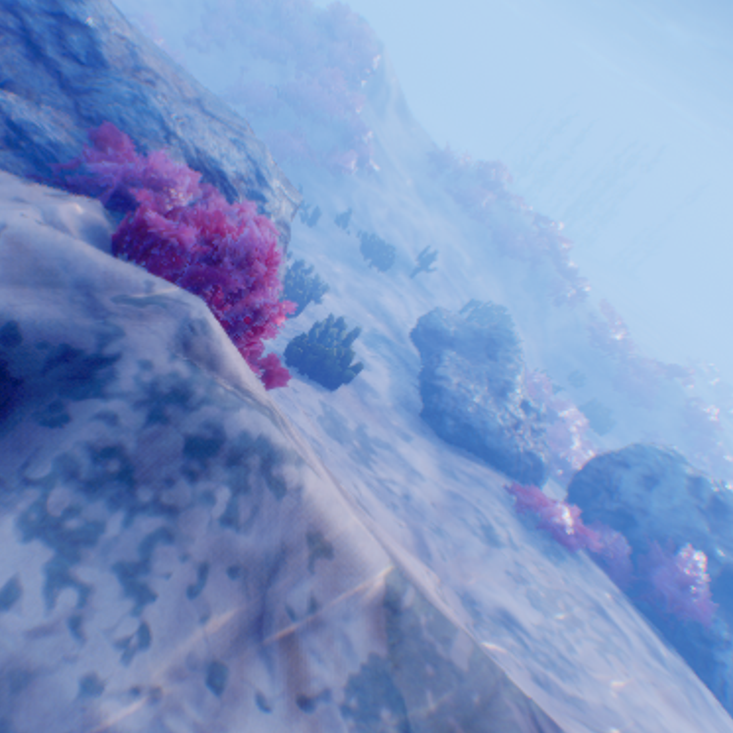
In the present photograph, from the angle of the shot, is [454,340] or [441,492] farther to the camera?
[454,340]

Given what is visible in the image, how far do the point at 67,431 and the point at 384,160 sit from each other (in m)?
21.1

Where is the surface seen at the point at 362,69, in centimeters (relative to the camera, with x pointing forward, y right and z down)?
(2345, -25, -1119)

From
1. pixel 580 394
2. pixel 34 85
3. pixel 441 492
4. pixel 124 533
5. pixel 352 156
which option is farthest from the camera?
pixel 580 394

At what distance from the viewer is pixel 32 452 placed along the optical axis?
2.81 metres

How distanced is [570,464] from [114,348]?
1412 cm

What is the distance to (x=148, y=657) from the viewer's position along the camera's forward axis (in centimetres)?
265

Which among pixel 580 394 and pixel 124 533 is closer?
pixel 124 533

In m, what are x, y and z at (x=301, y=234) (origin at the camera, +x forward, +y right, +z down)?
(17.68, -1.92, -3.76)

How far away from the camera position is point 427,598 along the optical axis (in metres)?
3.86

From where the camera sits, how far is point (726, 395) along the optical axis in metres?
34.7

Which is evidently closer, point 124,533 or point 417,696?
point 124,533

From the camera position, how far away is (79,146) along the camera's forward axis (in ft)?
19.2

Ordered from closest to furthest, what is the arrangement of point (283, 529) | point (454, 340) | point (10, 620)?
point (10, 620) < point (283, 529) < point (454, 340)

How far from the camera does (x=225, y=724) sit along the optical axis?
2696 mm

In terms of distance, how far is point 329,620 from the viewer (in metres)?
3.28

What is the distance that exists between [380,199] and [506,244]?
5.66m

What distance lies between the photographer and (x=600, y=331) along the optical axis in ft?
78.8

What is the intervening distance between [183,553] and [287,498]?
2.08 feet

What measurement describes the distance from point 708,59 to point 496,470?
117ft

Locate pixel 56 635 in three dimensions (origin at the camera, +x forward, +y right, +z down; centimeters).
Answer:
(251, -130, 112)

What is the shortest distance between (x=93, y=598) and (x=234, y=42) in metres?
23.0

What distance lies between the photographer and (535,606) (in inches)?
311
